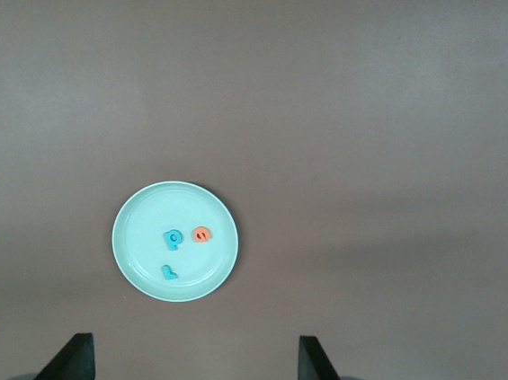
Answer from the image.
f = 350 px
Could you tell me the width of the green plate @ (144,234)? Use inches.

8 inches

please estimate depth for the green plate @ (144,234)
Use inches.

22 inches

